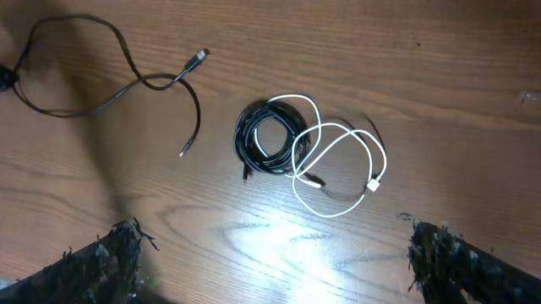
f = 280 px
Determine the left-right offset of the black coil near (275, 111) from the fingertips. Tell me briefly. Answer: Should be 0.008 metres to the right.
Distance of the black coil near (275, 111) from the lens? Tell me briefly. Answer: Looks like 0.392 metres.
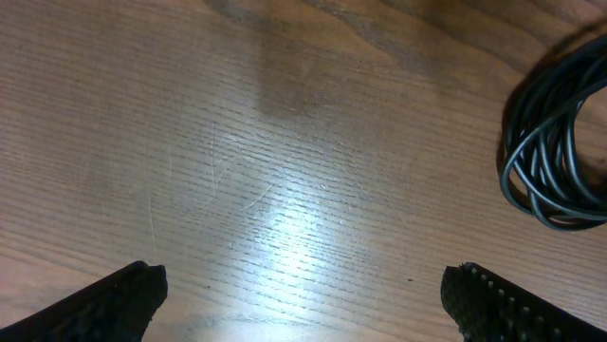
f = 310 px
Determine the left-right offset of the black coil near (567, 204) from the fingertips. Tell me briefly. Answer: Should be 0.134 metres to the right.
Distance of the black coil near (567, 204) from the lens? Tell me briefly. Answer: Looks like 0.155 metres.
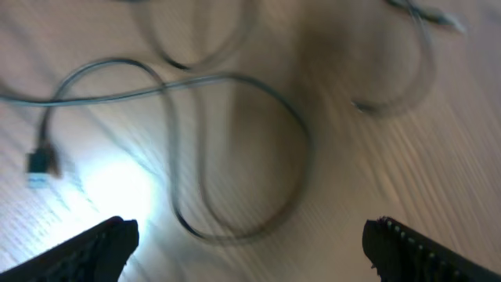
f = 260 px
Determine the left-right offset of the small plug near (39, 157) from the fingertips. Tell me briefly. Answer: Should be 0.189 metres to the left.
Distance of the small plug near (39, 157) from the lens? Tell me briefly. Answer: Looks like 0.223 metres.
